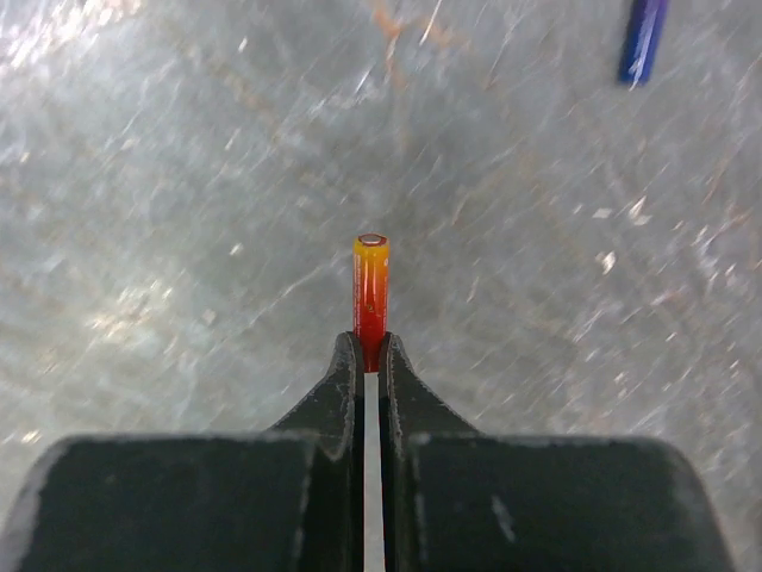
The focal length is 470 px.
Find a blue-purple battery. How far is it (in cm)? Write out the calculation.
Location: (647, 18)
Opposite edges: (627, 38), (657, 45)
Apparent size = √((657 − 627)² + (45 − 38)²) = 31 px
Actual size ≈ 1.0 cm
Distance from the camera = focal length × actual size ÷ apparent size = 470 × 1.0 ÷ 31 = 15.2 cm
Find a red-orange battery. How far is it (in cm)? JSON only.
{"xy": [372, 247], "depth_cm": 12.8}
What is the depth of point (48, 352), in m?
0.152
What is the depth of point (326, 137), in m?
0.154
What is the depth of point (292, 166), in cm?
15.4
